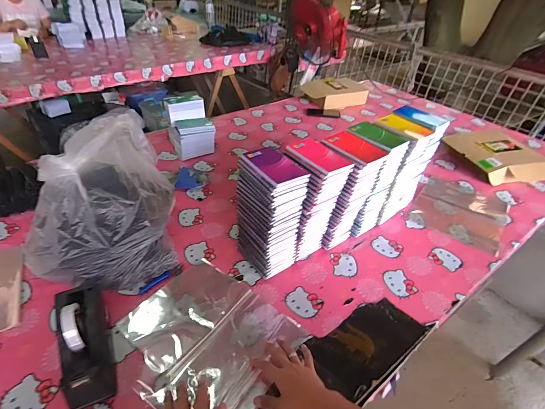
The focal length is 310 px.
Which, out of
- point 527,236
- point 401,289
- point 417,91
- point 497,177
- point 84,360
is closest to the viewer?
point 84,360

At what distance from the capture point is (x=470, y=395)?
1534 millimetres

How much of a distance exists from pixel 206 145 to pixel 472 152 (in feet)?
3.406

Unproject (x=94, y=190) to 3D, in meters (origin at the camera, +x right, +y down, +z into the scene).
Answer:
(-0.386, -0.029, 0.648)

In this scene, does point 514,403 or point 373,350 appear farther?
point 514,403

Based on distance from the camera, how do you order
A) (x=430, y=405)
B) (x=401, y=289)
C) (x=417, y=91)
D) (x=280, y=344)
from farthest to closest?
(x=417, y=91), (x=430, y=405), (x=401, y=289), (x=280, y=344)

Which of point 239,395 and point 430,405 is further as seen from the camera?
point 430,405

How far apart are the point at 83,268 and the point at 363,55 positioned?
7.482ft

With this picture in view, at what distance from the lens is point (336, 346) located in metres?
0.638

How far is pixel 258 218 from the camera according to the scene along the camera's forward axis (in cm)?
68.1

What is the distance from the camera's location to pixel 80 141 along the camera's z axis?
64.2 cm

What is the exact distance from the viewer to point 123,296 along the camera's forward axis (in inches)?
27.15

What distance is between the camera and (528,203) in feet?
3.768

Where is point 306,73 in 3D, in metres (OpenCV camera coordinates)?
(0.275, -1.068, 2.612)

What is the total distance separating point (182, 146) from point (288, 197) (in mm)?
690

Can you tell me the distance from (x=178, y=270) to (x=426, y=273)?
66.1 centimetres

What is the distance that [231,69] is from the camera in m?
2.673

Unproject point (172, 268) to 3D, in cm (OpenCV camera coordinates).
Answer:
(-25.9, 16.6, 76.3)

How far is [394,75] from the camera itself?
2.115 metres

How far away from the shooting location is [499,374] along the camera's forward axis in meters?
1.597

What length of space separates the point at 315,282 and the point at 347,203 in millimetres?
214

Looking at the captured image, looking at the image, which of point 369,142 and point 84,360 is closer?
point 84,360

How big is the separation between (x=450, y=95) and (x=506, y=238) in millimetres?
1244
